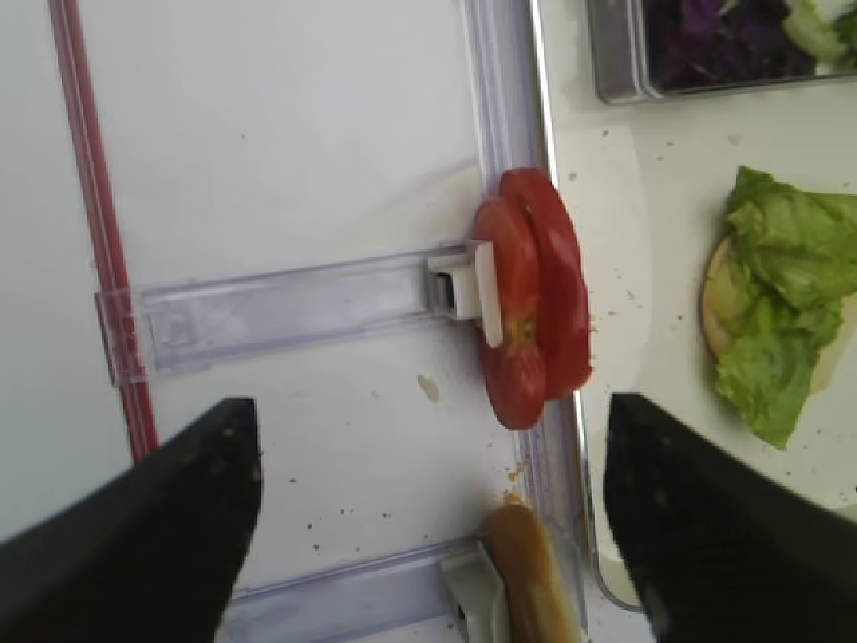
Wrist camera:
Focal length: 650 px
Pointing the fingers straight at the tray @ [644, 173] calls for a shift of four inches right and zero inches up.
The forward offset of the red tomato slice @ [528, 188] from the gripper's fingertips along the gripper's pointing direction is six inches.
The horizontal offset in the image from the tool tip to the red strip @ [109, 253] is five inches left.
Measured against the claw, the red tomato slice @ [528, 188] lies right.
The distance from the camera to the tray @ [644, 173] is twelve inches.
